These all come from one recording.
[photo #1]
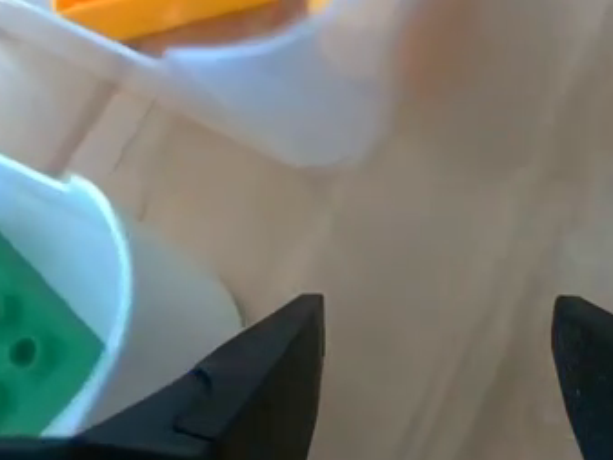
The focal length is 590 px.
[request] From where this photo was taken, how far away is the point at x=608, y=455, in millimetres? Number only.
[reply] 80
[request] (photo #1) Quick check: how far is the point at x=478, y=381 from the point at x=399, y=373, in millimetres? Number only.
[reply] 22
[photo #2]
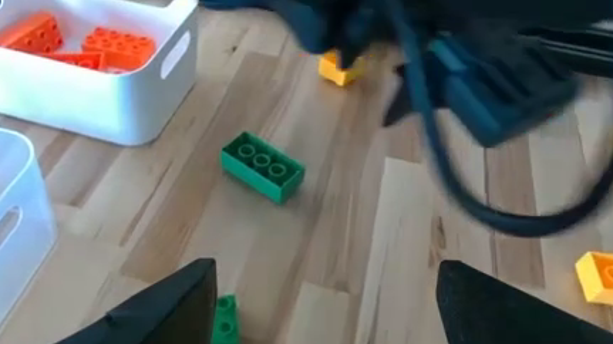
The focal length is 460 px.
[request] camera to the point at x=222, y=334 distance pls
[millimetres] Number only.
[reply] 269
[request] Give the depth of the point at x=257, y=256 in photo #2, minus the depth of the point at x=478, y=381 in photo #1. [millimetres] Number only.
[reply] 175
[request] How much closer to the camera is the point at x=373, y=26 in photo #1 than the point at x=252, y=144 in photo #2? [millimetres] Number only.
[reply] 256
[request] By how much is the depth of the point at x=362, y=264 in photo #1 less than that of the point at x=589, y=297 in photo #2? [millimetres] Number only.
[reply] 155
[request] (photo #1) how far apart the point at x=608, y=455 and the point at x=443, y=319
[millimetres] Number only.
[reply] 85
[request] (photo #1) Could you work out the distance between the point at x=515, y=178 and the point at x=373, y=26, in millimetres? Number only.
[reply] 69
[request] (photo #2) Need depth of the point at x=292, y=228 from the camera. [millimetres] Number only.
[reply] 352
